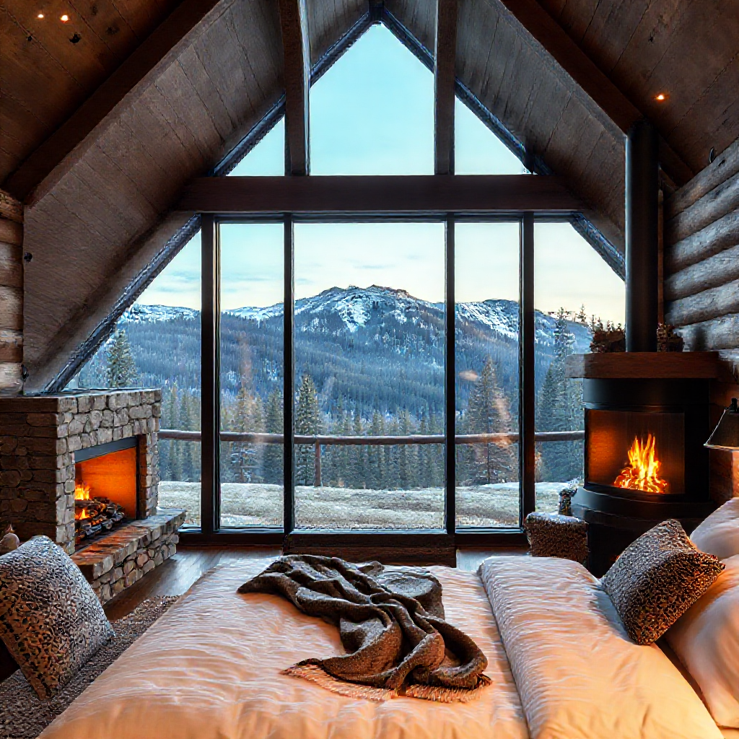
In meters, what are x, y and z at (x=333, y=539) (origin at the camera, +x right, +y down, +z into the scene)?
(-0.29, 1.35, 4.98)

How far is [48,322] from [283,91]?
8.43ft

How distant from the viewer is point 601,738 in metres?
1.54

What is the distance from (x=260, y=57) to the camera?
183 inches

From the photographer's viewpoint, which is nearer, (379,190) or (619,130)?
(619,130)

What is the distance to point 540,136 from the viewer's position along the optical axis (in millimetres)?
4938

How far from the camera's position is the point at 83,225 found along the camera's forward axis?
13.6 feet

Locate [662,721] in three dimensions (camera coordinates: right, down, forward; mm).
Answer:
(739, 886, 1580)

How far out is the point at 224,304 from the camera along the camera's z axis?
5.26 meters

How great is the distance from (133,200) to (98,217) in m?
0.35

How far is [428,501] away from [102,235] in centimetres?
322

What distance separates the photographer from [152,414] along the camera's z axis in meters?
4.85

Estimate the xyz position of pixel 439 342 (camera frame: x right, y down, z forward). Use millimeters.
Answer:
(590, -227, 5262)

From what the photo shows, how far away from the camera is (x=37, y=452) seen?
3.56 meters

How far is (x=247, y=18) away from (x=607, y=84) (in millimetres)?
2404

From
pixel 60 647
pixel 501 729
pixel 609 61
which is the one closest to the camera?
pixel 501 729

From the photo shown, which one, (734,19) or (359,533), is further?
(359,533)

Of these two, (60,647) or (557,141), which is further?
(557,141)

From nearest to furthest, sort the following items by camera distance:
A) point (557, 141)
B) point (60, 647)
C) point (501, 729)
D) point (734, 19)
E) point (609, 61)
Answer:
point (501, 729), point (60, 647), point (734, 19), point (609, 61), point (557, 141)

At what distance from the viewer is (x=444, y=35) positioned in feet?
14.7

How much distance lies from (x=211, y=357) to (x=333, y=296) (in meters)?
1.14

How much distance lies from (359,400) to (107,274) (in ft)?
7.25

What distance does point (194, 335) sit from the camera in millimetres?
5266
